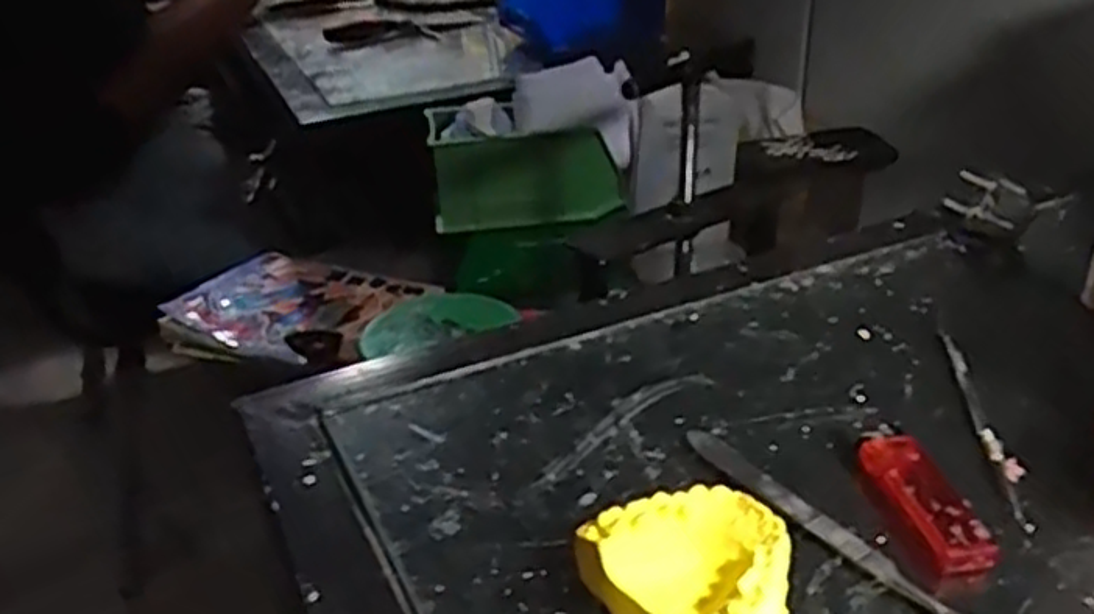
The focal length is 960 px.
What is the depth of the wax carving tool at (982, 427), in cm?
41.9
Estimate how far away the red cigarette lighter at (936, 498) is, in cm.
36.5
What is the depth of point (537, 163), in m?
0.82
